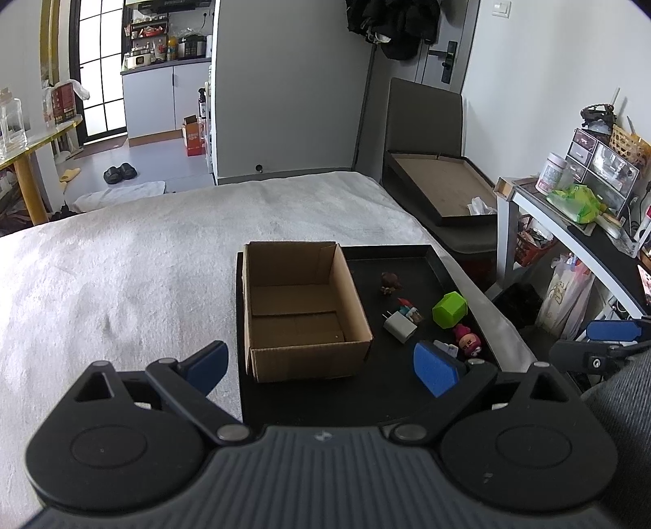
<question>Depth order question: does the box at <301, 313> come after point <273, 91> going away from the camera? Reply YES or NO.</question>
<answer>NO</answer>
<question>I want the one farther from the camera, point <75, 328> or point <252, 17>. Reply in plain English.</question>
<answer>The more distant is point <252, 17>.</answer>
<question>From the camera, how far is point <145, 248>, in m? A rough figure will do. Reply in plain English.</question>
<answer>Roughly 0.6 m from the viewpoint.</answer>
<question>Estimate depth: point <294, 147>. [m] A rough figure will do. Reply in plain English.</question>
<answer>About 1.8 m.</answer>
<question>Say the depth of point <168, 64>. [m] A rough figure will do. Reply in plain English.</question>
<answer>Roughly 1.9 m from the viewpoint.</answer>
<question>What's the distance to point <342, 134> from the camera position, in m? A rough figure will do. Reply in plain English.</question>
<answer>It's about 1.8 m away.</answer>
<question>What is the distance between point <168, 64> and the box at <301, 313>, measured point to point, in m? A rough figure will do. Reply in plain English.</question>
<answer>Just about 2.7 m.</answer>
